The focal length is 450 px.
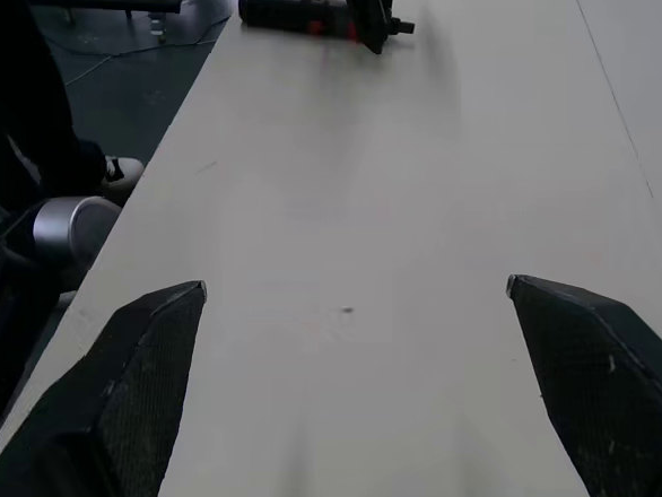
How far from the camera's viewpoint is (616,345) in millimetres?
68

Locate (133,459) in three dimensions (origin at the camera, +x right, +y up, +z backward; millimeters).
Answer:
(-29, -31, -63)

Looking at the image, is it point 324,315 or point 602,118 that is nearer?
point 324,315

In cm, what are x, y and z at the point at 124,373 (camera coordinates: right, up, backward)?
(-2.9, -1.8, -6.1)

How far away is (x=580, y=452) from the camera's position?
0.076 m

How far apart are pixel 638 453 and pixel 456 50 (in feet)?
1.473

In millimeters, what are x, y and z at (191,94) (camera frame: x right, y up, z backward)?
(-122, 135, -385)

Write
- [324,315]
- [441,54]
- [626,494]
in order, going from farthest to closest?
[441,54] > [324,315] > [626,494]

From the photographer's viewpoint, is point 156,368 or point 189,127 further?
point 189,127

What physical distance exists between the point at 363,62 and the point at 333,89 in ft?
0.168

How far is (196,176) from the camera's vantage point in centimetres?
32.9

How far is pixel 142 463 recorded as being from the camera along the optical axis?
0.215 feet

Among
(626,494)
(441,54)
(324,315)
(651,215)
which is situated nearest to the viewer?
(626,494)

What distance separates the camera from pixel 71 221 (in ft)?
1.299

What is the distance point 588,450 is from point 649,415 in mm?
16

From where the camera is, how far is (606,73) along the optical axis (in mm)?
439

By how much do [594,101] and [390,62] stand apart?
190mm

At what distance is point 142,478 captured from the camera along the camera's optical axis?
0.066 metres

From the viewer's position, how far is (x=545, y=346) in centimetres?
8.8

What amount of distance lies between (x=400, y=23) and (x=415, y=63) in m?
0.047

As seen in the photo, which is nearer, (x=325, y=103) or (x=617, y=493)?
(x=617, y=493)

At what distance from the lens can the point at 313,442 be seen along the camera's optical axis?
0.718ft

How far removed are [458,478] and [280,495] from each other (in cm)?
8.1
